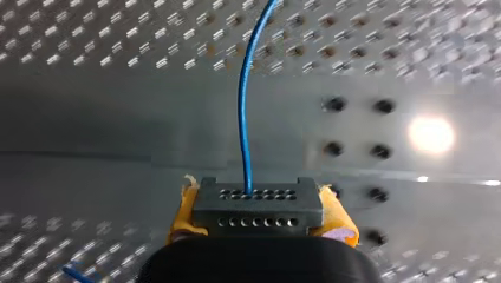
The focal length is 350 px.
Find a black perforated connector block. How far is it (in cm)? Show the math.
Location: (280, 211)
Opposite edges: (194, 206), (321, 206)
Apparent size = 321 − 194 = 127 px
True size ≈ 3.9 cm
Distance from the camera = focal length × true size ÷ apparent size = 350 × 3.9 ÷ 127 = 10.7 cm
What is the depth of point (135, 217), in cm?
25.9
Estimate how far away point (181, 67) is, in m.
0.242
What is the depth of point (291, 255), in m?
0.077
